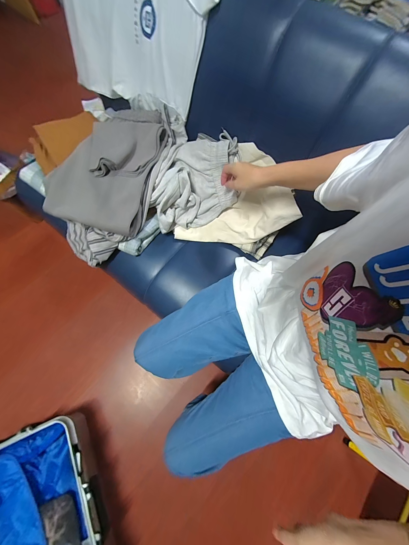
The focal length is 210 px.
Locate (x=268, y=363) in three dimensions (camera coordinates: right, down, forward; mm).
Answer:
(132, 190, 430)

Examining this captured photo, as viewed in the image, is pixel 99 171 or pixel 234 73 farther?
pixel 99 171

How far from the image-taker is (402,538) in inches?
11.27

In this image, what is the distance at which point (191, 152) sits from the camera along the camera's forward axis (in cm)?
62.7

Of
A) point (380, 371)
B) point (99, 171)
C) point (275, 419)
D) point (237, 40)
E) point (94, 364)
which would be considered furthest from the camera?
point (94, 364)

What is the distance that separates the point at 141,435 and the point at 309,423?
0.738 meters

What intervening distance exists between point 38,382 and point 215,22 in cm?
137.5

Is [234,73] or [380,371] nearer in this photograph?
[380,371]

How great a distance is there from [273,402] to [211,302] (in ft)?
0.830

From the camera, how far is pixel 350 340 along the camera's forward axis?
0.740 ft

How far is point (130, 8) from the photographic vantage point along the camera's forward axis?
54.9cm

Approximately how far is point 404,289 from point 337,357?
0.118 metres

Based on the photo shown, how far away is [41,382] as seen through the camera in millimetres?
919

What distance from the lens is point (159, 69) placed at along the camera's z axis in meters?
0.604

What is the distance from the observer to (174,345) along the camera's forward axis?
0.474 metres

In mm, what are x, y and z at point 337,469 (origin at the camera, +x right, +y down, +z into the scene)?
(595, 885, 929)

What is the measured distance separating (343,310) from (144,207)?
1.851 feet

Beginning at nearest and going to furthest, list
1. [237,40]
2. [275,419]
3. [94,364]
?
[275,419] < [237,40] < [94,364]

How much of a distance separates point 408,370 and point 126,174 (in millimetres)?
723

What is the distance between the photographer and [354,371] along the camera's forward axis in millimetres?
230

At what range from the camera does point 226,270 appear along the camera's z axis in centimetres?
66.1

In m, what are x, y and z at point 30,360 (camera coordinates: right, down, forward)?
(-0.786, 0.399, 0.940)
